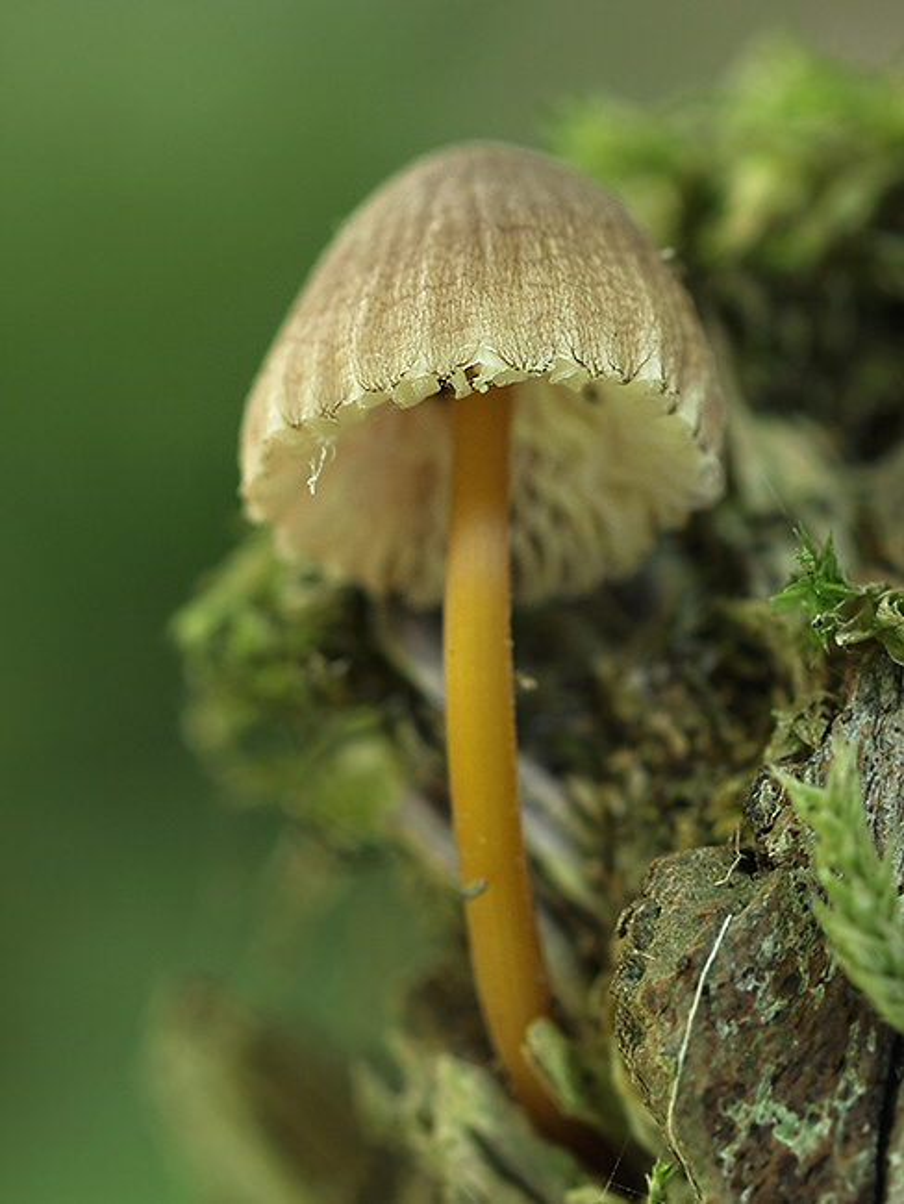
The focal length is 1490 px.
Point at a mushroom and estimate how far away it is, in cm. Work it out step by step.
Location: (486, 462)
Edge pixels: (478, 143), (545, 1128)
Apparent size = √((545 − 478)² + (1128 − 143)²) = 987 px
Physical size ≈ 3.1 cm
Distance from the camera = focal length × physical size ÷ apparent size = 1490 × 3.1 ÷ 987 = 4.7 cm
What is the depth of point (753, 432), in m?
0.058
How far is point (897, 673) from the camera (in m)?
0.042
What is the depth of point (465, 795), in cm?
4.7
